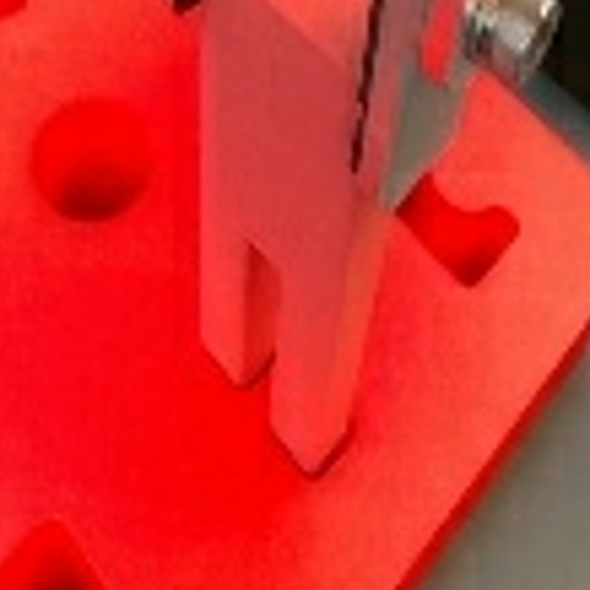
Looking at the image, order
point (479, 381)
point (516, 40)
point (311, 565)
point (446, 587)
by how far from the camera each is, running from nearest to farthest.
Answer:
point (516, 40) → point (311, 565) → point (479, 381) → point (446, 587)

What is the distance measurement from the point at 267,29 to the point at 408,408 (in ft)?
0.330

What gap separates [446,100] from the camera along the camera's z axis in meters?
0.132

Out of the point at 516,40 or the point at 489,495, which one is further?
the point at 489,495

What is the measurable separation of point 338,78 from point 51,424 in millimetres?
109

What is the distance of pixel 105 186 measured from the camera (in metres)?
0.271

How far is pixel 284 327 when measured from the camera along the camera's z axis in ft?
0.608

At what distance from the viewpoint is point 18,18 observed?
261mm

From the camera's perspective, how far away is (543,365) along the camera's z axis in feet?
0.759

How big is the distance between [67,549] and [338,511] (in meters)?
0.066

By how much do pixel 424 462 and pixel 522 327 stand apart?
4.3cm

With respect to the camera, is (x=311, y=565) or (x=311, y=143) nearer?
(x=311, y=143)

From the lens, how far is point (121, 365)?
217 millimetres

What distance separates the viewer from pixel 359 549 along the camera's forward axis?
204 millimetres

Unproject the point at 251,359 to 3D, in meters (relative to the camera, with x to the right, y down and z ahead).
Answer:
(-0.011, 0.012, 0.213)

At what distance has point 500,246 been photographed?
0.843ft

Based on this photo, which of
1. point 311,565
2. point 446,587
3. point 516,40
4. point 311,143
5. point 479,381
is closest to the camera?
point 516,40

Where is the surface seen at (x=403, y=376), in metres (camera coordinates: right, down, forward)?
(0.028, 0.016, 0.225)

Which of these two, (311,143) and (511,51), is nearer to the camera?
(511,51)

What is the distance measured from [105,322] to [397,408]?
3.05 inches

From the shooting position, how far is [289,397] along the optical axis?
19.8 cm

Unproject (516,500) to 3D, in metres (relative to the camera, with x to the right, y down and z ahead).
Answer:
(0.067, 0.047, 0.267)

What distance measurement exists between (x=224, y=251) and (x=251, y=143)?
1.23 inches
